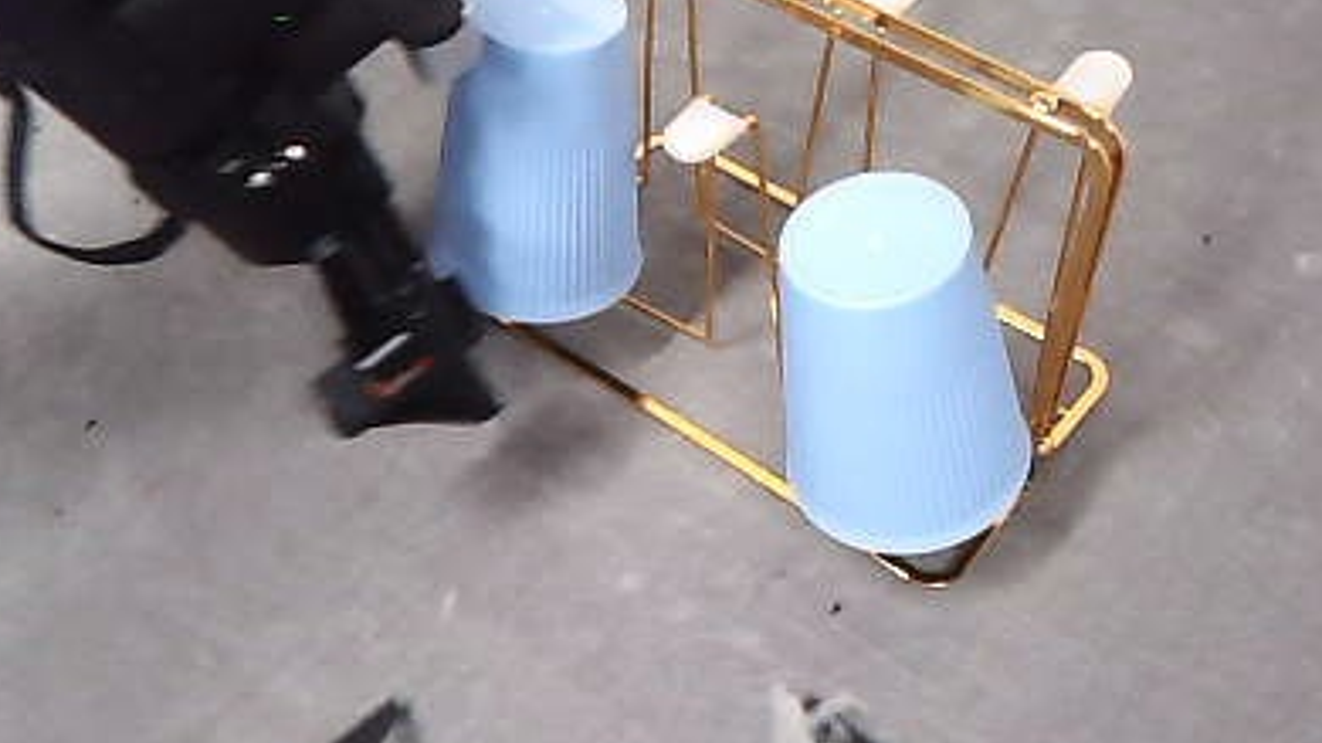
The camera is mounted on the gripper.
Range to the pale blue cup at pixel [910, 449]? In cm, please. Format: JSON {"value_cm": 46.5}
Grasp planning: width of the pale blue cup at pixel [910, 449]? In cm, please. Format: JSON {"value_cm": 6.5}
